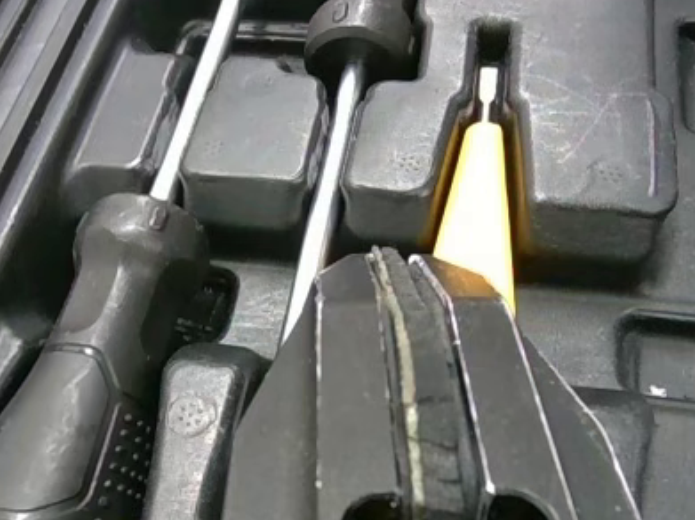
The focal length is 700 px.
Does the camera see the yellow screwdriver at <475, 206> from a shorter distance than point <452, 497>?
no
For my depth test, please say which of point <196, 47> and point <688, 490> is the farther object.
Point <196, 47> sits farther back.
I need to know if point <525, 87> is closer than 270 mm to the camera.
yes
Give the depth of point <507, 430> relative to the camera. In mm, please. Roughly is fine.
Somewhere near 60 mm.
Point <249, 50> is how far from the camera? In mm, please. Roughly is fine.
It's about 150 mm away.
